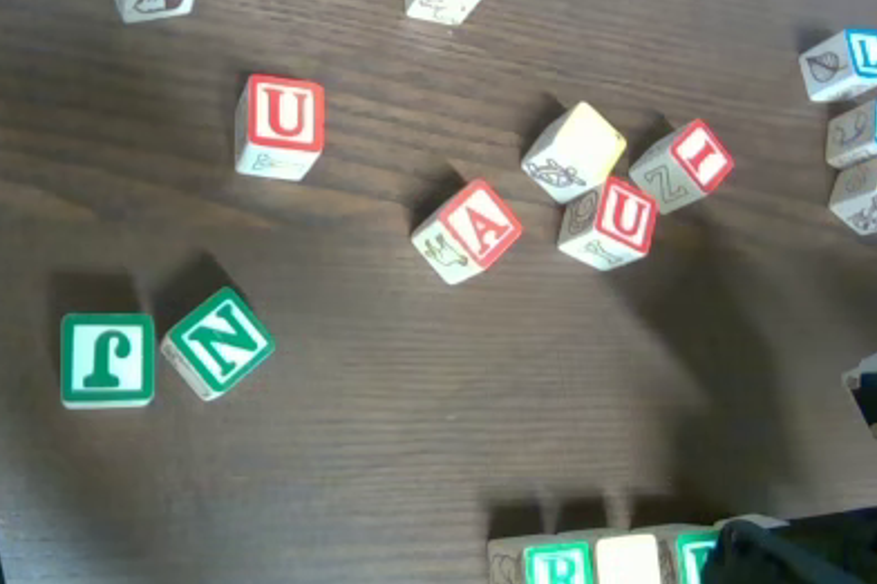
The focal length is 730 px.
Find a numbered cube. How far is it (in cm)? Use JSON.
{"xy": [106, 354], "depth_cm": 24.6}
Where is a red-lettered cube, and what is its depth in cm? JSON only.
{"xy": [280, 119], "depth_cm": 28.4}
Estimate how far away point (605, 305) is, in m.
0.35
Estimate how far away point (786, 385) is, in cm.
38.1
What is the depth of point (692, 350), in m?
0.37
